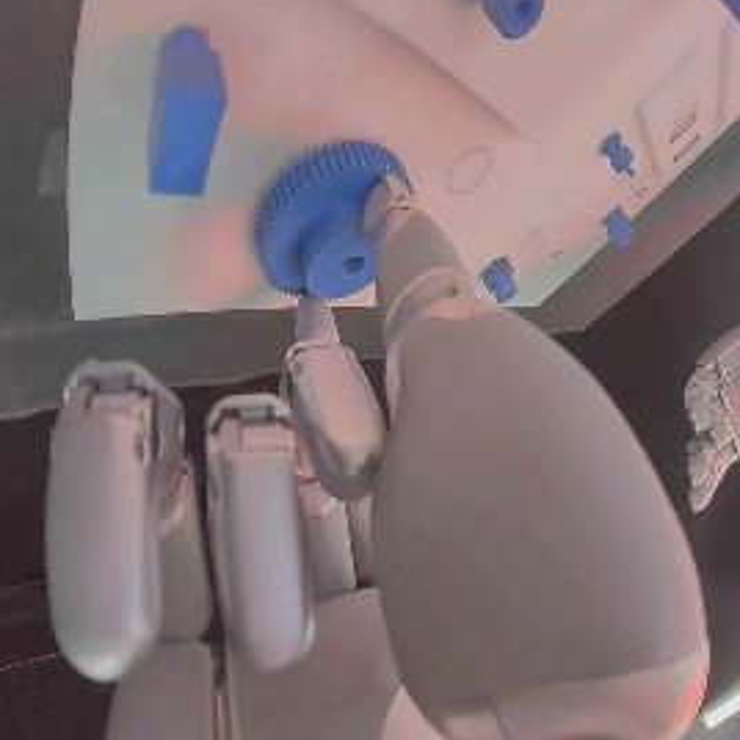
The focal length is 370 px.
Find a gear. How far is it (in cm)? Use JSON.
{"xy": [324, 216], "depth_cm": 11.5}
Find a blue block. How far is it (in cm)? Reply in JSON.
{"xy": [186, 109], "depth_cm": 5.4}
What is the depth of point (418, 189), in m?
0.15
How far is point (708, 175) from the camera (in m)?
0.33
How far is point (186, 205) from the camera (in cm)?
9.9
